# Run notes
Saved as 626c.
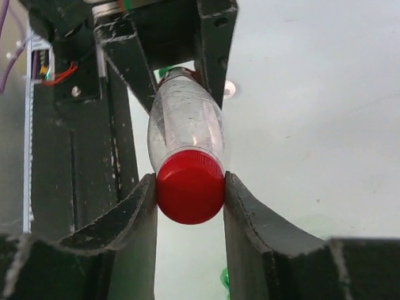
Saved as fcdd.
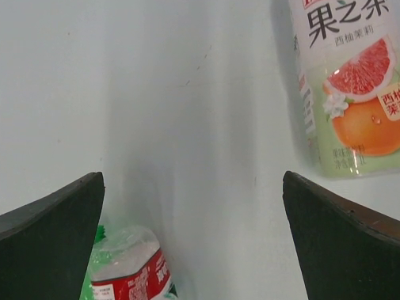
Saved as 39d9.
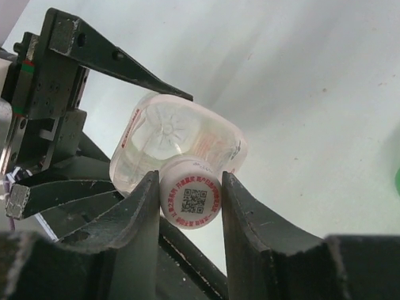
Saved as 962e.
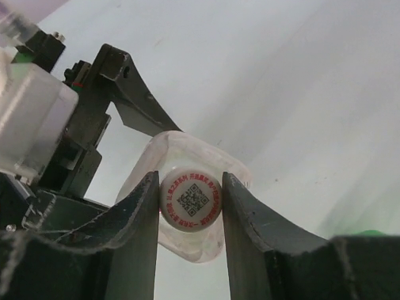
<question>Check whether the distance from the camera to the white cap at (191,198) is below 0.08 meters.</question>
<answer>no</answer>
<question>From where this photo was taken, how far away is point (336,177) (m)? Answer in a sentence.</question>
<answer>I'd say 0.456 meters.</answer>
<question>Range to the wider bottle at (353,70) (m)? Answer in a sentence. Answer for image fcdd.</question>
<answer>I'd estimate 0.231 meters.</answer>
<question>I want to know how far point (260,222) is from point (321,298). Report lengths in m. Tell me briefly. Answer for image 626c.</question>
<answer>About 0.043 meters apart.</answer>
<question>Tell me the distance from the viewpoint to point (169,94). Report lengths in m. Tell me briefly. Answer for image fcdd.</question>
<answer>Maybe 0.337 meters.</answer>
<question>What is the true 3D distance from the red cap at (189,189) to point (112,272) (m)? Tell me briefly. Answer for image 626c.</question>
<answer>roughly 0.072 meters</answer>
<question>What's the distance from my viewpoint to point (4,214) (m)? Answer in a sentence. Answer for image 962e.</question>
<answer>I'd estimate 0.472 meters.</answer>
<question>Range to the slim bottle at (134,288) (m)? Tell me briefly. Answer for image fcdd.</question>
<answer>Around 0.257 meters.</answer>
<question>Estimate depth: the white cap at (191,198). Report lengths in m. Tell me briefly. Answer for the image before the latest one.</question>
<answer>Roughly 0.140 meters from the viewpoint.</answer>
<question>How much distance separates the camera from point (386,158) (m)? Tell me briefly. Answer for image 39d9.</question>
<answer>About 0.329 meters.</answer>
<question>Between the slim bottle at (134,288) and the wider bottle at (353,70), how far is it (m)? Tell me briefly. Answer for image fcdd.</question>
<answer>Roughly 0.244 meters.</answer>
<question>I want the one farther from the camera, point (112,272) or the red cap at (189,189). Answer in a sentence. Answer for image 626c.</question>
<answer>The red cap at (189,189), it's more distant.</answer>
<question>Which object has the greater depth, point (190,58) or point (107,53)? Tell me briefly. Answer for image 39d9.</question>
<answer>Point (190,58), by depth.</answer>
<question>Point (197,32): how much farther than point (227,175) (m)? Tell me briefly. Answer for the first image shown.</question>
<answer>Around 0.046 meters deeper.</answer>
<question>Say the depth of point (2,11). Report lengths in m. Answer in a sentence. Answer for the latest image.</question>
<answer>I'd estimate 0.121 meters.</answer>
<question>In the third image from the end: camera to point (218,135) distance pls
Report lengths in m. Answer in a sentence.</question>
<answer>It's roughly 0.324 meters from the lens.</answer>
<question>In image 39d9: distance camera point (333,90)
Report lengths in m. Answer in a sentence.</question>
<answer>It's roughly 0.359 meters from the lens.</answer>
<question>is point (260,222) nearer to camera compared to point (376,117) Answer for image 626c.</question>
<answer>yes</answer>
